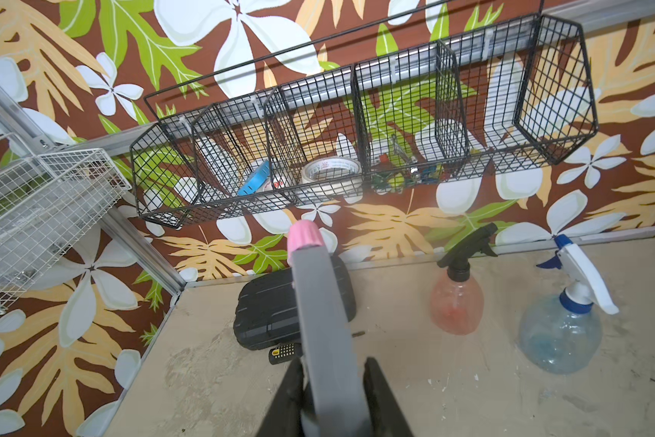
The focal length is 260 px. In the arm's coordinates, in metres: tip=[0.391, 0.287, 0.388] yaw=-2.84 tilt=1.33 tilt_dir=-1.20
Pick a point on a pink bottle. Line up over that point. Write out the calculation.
Pink bottle: at (458, 299)
Spot straight below the gripper: (332, 374)
Offset right in the picture ≈ 0.130 m
Offset up in the picture ≈ 0.203 m
Picture right, in the arm's axes = (cos(yaw), sin(yaw)) = (cos(-2.84), sin(-2.84)) = (-0.955, -0.297)
Picture up, in the arm's axes = (-sin(yaw), cos(yaw)) = (0.297, -0.955)
Move = offset right * picture right + offset up * picture up = 0.130 * (-0.955, -0.297) + 0.203 * (0.297, -0.955) = (-0.064, -0.232) m
New position = tip + move = (0.391, 0.287) + (-0.064, -0.232) = (0.327, 0.055) m
Length of the move = sqrt((-0.064)^2 + (-0.232)^2) = 0.241 m
Lined up already (within 0.02 m)? 0.241 >= 0.02, so no
